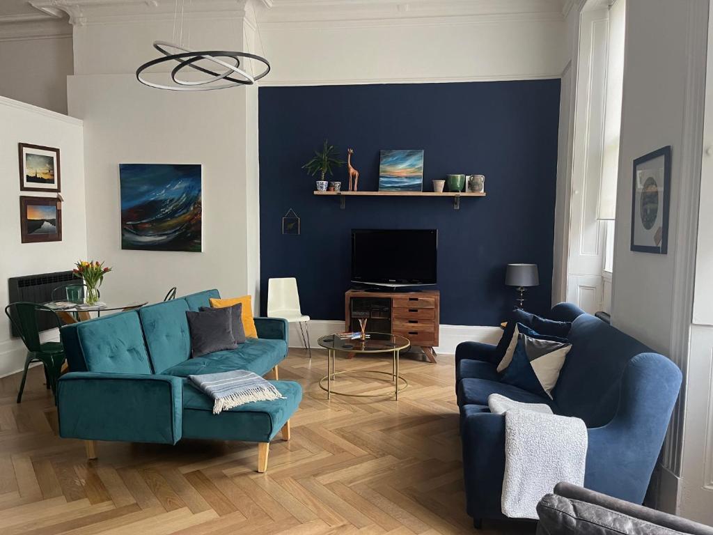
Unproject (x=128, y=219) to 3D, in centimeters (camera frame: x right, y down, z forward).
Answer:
(-260, -55, 642)

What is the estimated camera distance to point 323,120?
639cm

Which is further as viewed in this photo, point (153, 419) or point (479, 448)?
point (153, 419)

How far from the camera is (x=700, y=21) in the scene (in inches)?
99.1

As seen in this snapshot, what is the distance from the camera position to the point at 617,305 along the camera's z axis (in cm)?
352

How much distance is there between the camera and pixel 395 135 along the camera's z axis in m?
6.30

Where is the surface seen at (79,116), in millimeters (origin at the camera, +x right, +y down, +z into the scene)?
(-3155, -1714, 6410)

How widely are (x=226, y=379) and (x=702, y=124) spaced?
113 inches

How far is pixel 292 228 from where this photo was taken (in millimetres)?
6527

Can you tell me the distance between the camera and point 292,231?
21.4 feet

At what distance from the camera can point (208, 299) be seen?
505cm

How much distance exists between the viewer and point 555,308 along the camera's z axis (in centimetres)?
439

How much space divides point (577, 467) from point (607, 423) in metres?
0.32

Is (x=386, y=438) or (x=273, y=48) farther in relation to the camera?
(x=273, y=48)

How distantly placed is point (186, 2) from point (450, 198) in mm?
3535

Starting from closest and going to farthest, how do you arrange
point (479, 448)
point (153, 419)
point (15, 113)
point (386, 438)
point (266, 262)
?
point (479, 448), point (153, 419), point (386, 438), point (15, 113), point (266, 262)

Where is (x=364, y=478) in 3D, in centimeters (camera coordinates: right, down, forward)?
(5, 121, 323)

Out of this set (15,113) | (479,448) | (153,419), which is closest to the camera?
(479,448)

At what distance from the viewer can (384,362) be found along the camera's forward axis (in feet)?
19.4

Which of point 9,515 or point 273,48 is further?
point 273,48

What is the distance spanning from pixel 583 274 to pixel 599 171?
973mm

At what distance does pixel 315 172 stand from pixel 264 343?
7.29 feet

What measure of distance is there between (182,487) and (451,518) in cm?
145
